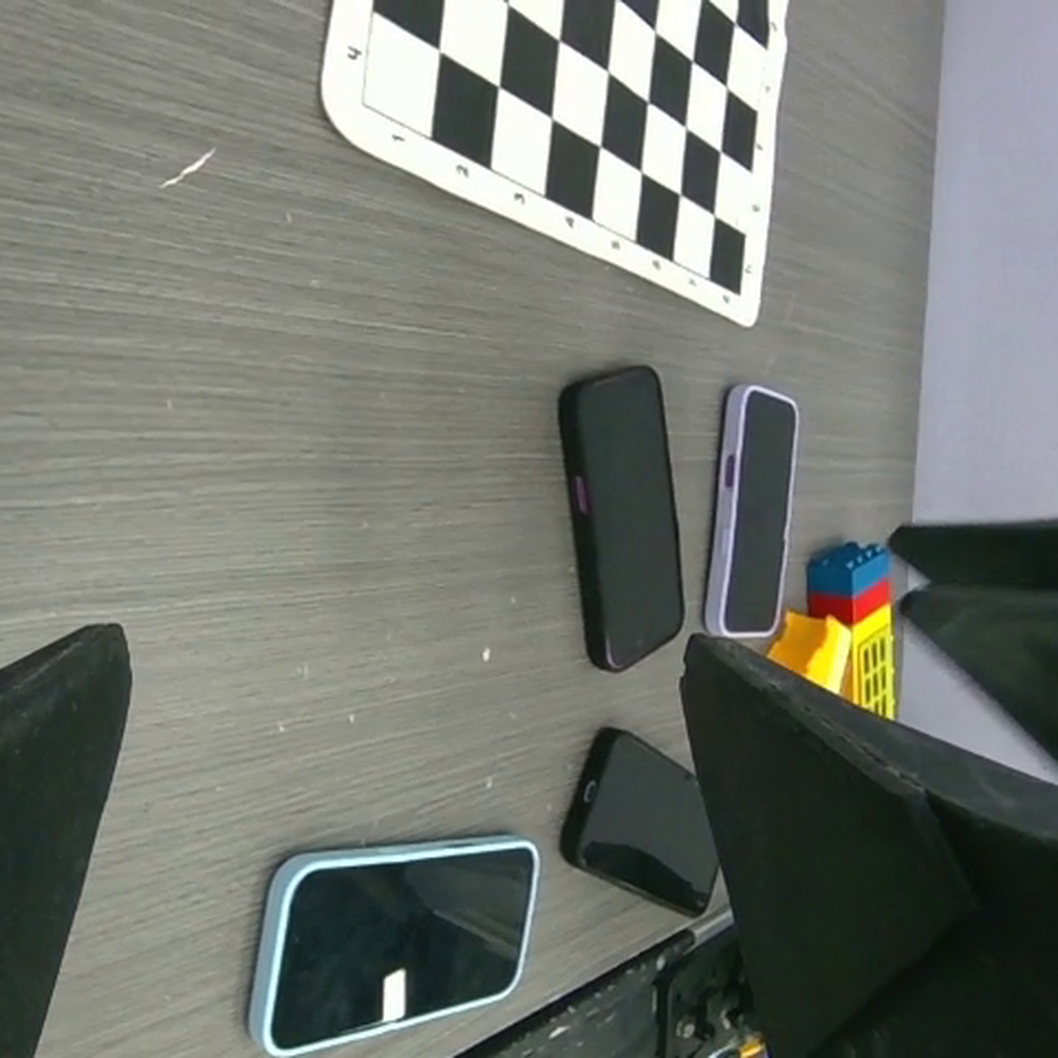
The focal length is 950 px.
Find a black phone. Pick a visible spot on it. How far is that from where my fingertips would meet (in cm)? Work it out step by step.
Where the fingertips would meet: at (398, 649), depth ≈ 14.9 cm
Black phone: at (635, 832), depth ≈ 51.7 cm
Ahead = object depth - fingertip depth = 51.7 - 14.9 = 36.8 cm
Right of the fingertips ≈ 12.1 cm
Down from the fingertips ≈ 14.5 cm
Straight-line distance = √(ahead² + right² + down²) = √(36.8² + 12.1² + 14.5²) = 41.4 cm
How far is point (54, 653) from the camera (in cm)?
12.6
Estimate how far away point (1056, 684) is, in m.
0.28
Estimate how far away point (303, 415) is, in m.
0.36
